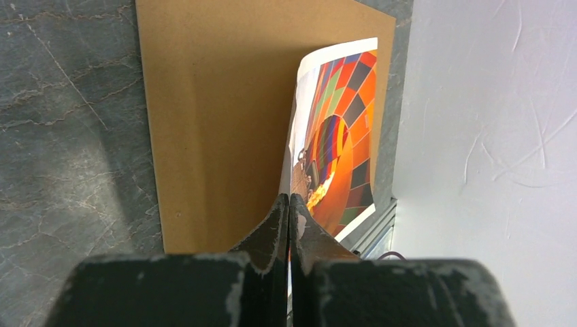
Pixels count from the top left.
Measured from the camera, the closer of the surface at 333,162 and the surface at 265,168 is the surface at 265,168.
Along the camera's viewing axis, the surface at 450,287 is 3.2 cm out.
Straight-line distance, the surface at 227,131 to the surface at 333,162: 18.8 cm.
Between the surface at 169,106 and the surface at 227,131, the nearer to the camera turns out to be the surface at 169,106.
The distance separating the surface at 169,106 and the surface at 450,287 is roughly 21.0 cm.
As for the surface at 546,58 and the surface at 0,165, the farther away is the surface at 546,58.
